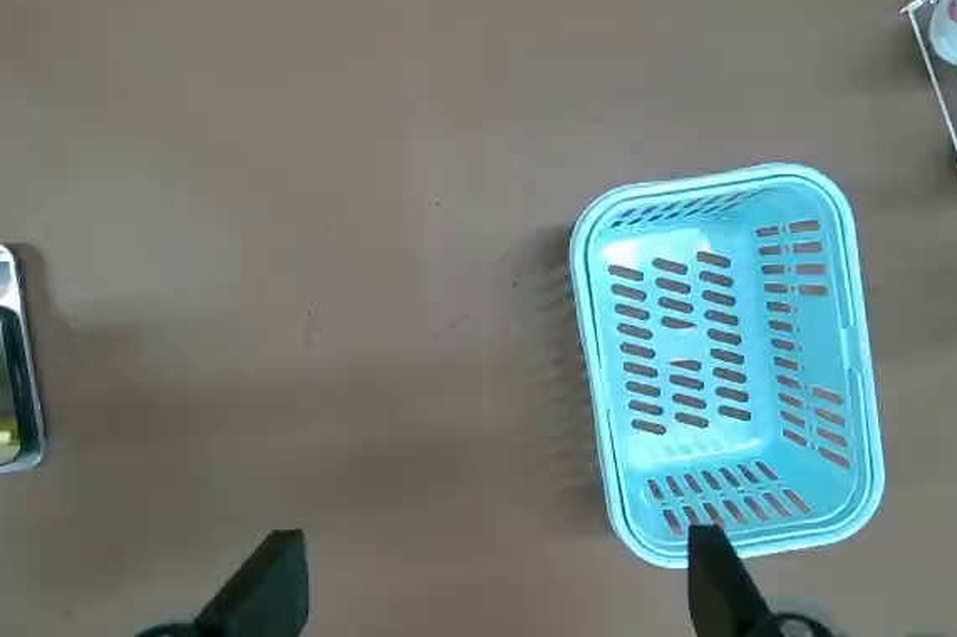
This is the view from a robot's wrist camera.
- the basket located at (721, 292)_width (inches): 7.7
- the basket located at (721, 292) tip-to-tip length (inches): 11.1
